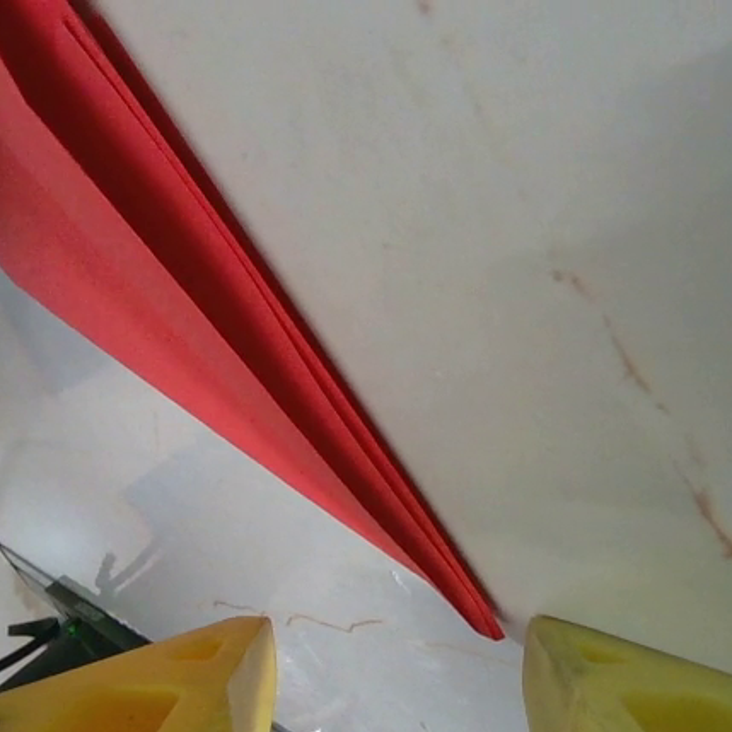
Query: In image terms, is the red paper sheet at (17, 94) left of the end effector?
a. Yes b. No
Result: a.
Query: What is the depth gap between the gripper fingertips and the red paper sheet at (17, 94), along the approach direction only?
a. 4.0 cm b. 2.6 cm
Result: a.
